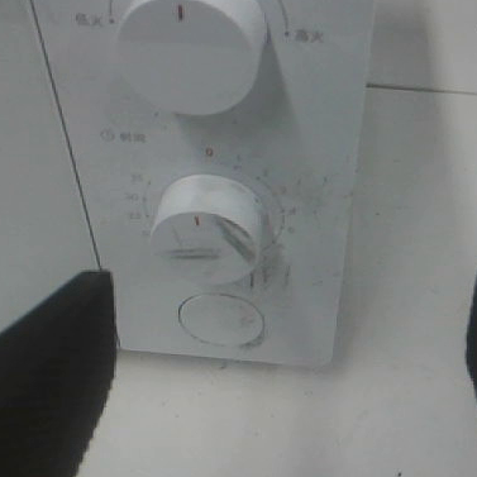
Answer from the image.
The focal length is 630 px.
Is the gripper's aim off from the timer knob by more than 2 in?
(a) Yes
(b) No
b
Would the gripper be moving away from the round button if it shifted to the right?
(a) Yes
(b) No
a
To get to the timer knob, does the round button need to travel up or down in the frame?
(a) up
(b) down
a
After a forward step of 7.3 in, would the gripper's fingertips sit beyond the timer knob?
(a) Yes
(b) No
a
